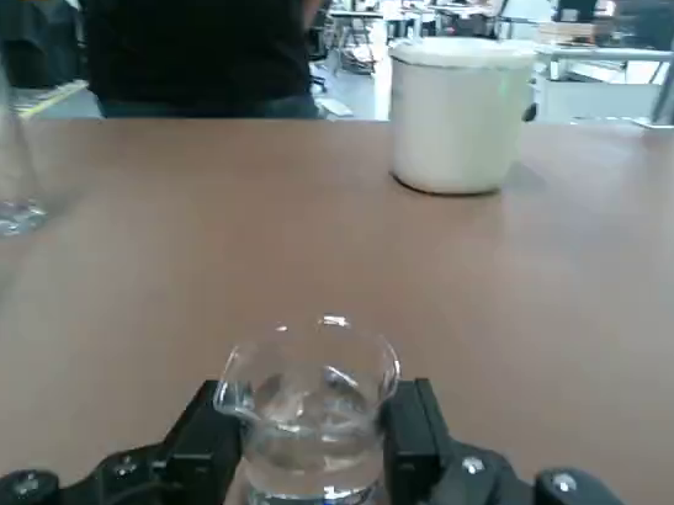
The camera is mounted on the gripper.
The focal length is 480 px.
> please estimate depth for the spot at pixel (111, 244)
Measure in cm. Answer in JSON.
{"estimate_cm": 37.2}
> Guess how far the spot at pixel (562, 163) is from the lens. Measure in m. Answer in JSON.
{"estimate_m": 0.586}
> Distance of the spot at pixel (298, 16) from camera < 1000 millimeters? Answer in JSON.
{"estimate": true}
